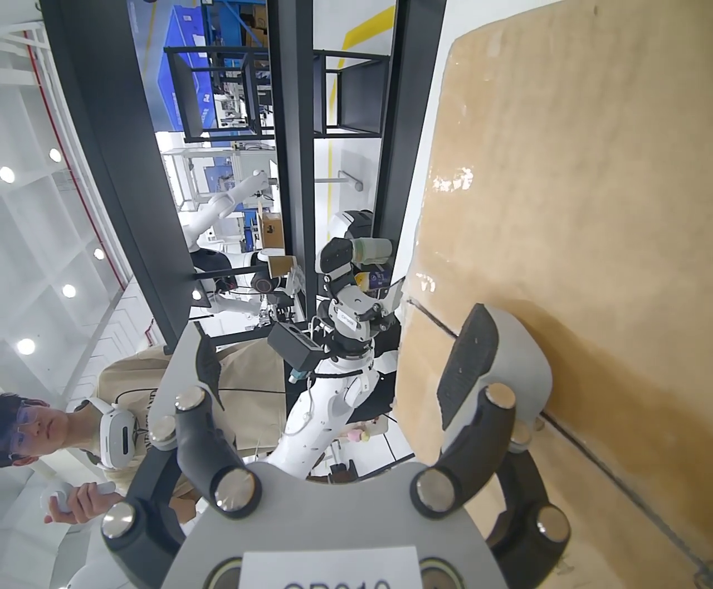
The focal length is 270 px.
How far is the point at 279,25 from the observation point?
0.58m

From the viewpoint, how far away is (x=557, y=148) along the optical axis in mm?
78

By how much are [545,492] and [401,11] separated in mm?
1000

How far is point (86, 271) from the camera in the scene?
4184 millimetres

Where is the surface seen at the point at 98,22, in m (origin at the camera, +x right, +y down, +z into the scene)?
(-0.418, -0.459, 0.385)

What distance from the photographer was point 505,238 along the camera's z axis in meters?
0.10

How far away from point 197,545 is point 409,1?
100.8 cm

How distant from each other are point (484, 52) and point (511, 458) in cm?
13.8

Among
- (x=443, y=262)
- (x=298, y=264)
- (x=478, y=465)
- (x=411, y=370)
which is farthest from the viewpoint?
(x=298, y=264)

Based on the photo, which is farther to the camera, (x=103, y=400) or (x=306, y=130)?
(x=103, y=400)

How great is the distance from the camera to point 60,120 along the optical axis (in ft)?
11.38

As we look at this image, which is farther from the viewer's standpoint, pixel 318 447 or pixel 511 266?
pixel 318 447

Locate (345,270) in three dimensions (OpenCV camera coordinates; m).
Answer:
(-0.006, -0.030, 0.363)

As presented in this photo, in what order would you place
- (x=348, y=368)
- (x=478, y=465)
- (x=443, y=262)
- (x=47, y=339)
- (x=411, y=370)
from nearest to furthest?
(x=478, y=465) < (x=443, y=262) < (x=411, y=370) < (x=348, y=368) < (x=47, y=339)

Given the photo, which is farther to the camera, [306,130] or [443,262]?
[306,130]

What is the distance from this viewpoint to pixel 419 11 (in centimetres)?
61.2

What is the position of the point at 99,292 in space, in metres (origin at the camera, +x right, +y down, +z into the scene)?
(-4.162, -0.040, 4.400)

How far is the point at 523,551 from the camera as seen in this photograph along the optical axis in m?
0.06

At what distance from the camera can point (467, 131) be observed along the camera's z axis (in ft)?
0.36

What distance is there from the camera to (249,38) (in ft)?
8.33

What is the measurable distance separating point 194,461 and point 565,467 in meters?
0.12

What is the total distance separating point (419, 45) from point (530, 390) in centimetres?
87.6

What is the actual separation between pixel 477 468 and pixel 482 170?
0.10 meters
